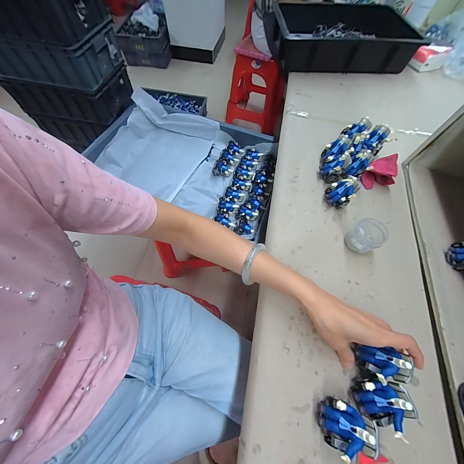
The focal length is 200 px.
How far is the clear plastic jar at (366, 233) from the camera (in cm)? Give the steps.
Endpoints: (344, 236), (388, 236)
True size ≈ 8.0 cm
Size in pixels = 388 − 344 = 44 px
Depth = focal length × true size ÷ size in pixels = 200 × 8.0 ÷ 44 = 36.4 cm
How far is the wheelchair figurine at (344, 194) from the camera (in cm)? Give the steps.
Endpoints: (326, 203), (357, 179)
True size ≈ 7.8 cm
Size in pixels = √((357 − 326)² + (203 − 179)²) = 39 px
Depth = focal length × true size ÷ size in pixels = 200 × 7.8 ÷ 39 = 40.0 cm
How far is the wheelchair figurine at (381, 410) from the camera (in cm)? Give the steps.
Endpoints: (355, 378), (415, 419)
True size ≈ 9.0 cm
Size in pixels = √((415 − 355)² + (419 − 378)²) = 73 px
Depth = focal length × true size ÷ size in pixels = 200 × 9.0 ÷ 73 = 24.7 cm
